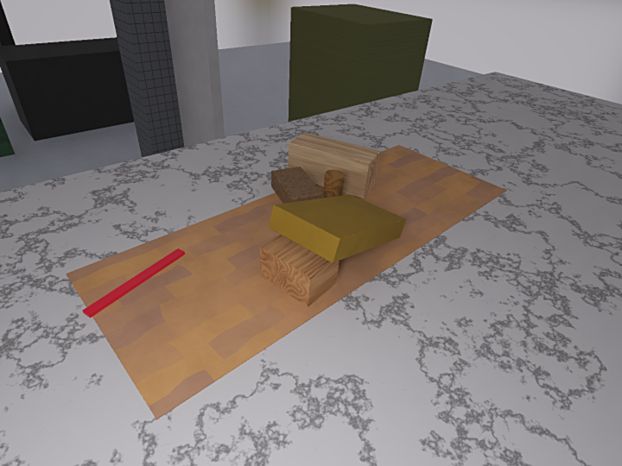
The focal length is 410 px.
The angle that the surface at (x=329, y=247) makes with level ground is 72°.
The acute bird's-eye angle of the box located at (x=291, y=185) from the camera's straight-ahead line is 26°.
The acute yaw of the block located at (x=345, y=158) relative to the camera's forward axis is 65°.
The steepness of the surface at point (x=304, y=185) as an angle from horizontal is 0°.
